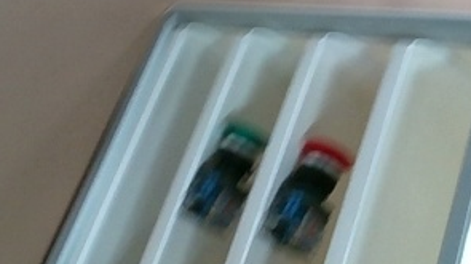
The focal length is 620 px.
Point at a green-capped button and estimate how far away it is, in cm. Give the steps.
Position in the image: (224, 165)
Edge pixels: (203, 220), (250, 126)
Span in pixels = √((250 − 203)² + (220 − 126)²) = 105 px
True span ≈ 7.7 cm
Depth = focal length × true span ÷ span in pixels = 620 × 7.7 ÷ 105 = 45.5 cm
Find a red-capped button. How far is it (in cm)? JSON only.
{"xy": [305, 189], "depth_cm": 42.7}
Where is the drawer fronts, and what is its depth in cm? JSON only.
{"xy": [245, 216], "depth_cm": 40.9}
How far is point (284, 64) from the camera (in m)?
0.48
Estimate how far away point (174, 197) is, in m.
0.44
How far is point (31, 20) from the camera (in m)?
0.43
